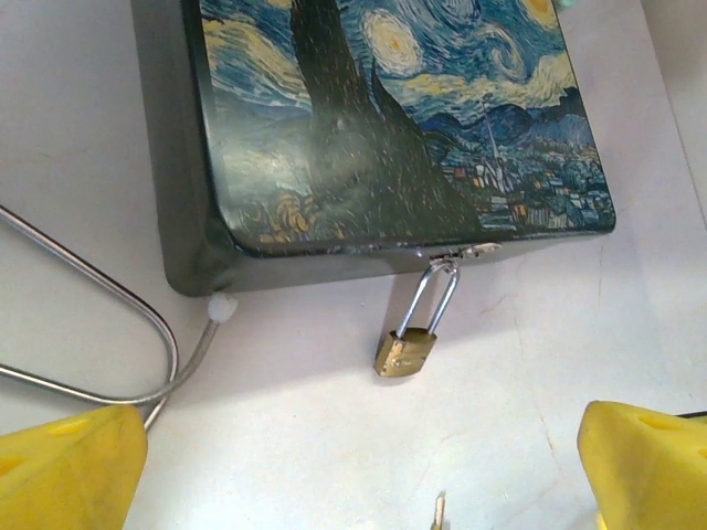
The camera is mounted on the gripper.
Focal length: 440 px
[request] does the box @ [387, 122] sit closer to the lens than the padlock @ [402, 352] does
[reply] yes
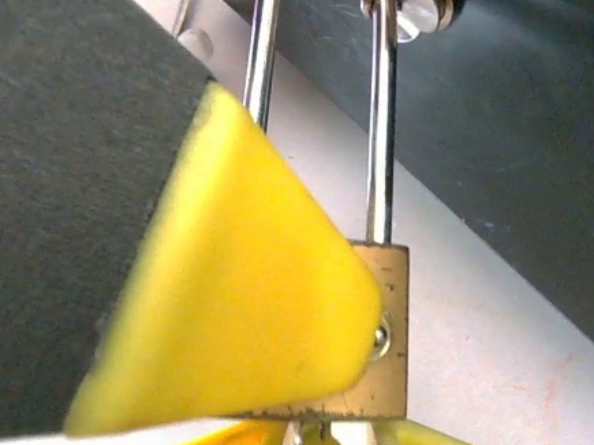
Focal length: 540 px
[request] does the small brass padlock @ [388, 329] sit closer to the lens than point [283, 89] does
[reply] yes
